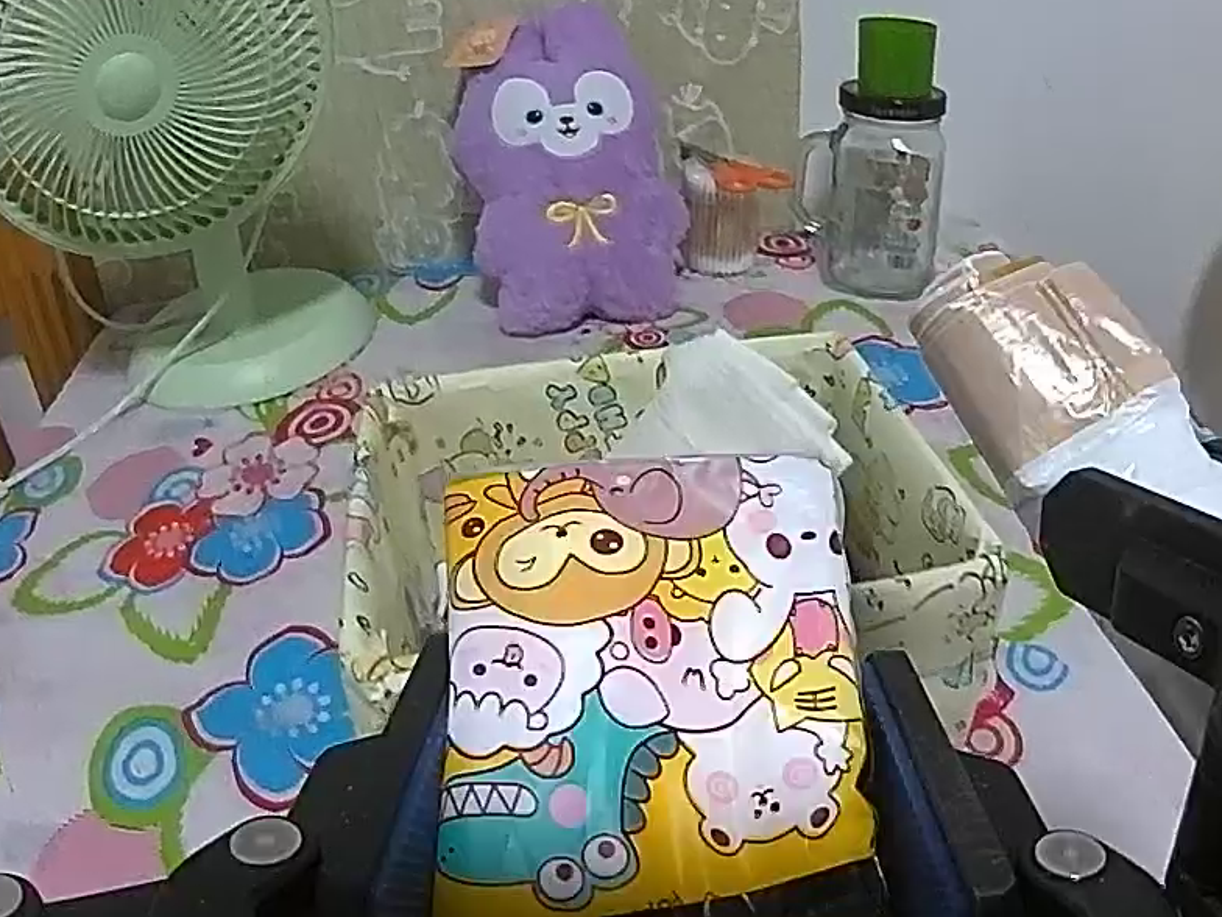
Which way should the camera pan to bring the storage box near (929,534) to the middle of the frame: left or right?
Right
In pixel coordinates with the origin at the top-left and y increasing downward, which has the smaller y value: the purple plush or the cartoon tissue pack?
The purple plush
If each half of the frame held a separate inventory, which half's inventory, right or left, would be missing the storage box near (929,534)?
Left
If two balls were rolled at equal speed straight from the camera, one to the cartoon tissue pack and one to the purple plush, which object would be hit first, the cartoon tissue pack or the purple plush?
The cartoon tissue pack
